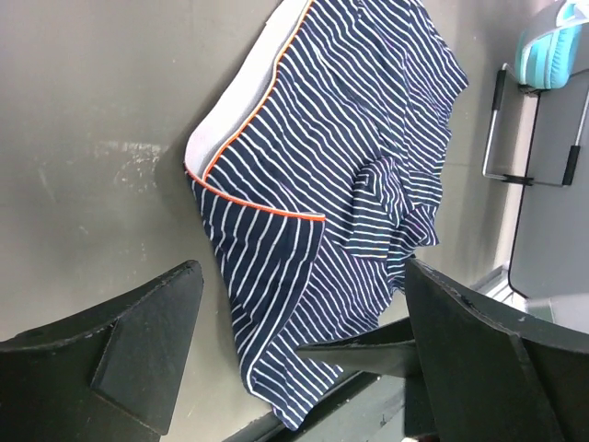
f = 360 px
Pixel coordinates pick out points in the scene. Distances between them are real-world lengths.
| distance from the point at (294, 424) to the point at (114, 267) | 0.200 m. |
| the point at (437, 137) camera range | 0.364 m. |
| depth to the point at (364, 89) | 0.272 m. |
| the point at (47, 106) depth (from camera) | 0.135 m. |
